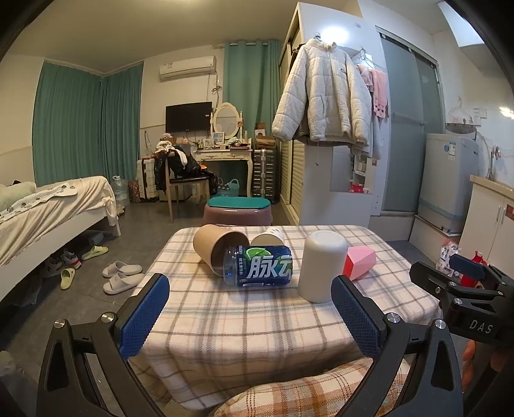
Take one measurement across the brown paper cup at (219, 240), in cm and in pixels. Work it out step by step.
Actual size ≈ 7.3 cm
Edge pixels: (203, 260), (229, 229)
Size in pixels = sqrt((229 - 203)^2 + (260 - 229)^2) = 40 px
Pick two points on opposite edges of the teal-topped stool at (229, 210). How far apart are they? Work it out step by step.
Actual size ≈ 31.7 cm
Edge pixels: (204, 210), (271, 212)
Size in pixels = sqrt((271 - 204)^2 + (212 - 210)^2) = 67 px
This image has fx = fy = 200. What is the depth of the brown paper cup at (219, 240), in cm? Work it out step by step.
Depth = focal length * actual size / size in pixels = 200 * 7.3 / 40 = 36.5 cm
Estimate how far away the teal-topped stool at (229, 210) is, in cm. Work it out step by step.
Depth = focal length * actual size / size in pixels = 200 * 31.7 / 67 = 94.6 cm
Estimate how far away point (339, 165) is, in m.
1.411
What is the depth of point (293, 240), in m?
0.491
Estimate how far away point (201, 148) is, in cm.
250.8
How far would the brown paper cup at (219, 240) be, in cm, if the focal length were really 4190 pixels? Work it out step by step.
Depth = focal length * actual size / size in pixels = 4190 * 7.3 / 40 = 764.7 cm
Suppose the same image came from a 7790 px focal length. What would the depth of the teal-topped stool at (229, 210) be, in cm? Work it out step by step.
Depth = focal length * actual size / size in pixels = 7790 * 31.7 / 67 = 3685.7 cm
